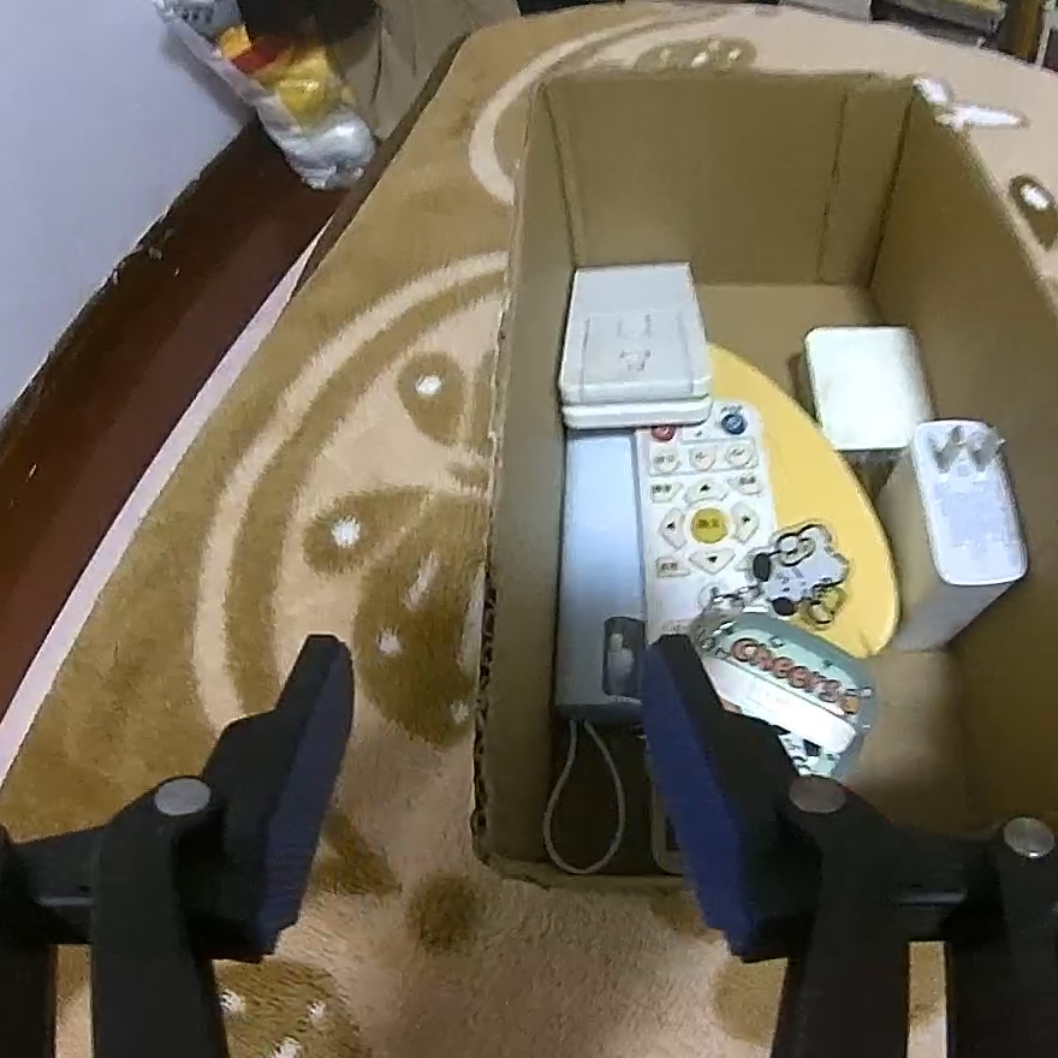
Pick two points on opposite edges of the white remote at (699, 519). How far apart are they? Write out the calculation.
Real size ≈ 4.1 cm
Endpoints: (641, 523), (774, 514)
Apparent size = √((774 − 641)² + (523 − 514)²) = 133 px
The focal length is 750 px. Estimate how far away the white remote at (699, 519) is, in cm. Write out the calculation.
Depth = focal length × real size / apparent size = 750 × 4.1 / 133 = 23.1 cm
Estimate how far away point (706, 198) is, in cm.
27.2
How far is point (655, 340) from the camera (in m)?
0.245
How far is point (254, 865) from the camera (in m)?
0.068
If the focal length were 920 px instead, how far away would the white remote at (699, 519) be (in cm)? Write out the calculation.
Depth = focal length × real size / apparent size = 920 × 4.1 / 133 = 28.4 cm
